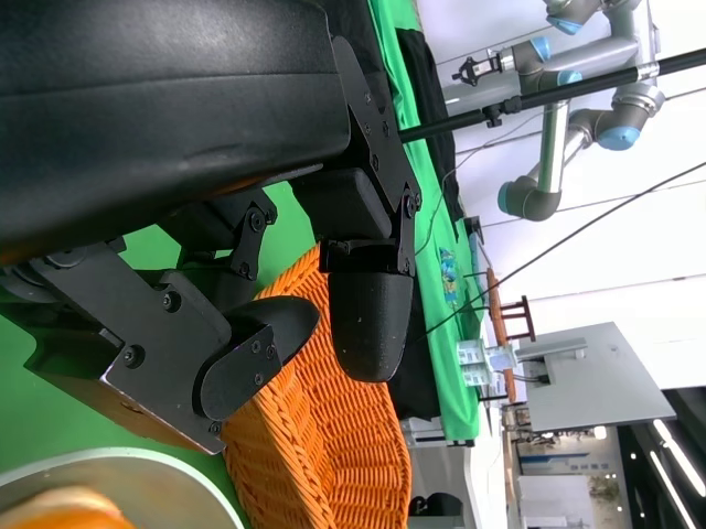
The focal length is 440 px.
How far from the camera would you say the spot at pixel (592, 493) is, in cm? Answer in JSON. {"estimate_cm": 422.2}
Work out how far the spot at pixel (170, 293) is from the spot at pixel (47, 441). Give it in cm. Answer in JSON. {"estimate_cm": 19.7}
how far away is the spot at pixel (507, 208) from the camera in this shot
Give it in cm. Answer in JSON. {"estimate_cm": 150.5}
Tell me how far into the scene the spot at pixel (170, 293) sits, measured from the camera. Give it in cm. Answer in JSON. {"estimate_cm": 8.5}
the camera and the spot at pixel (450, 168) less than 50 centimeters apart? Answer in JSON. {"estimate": false}
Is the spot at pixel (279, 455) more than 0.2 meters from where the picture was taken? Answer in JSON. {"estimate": true}
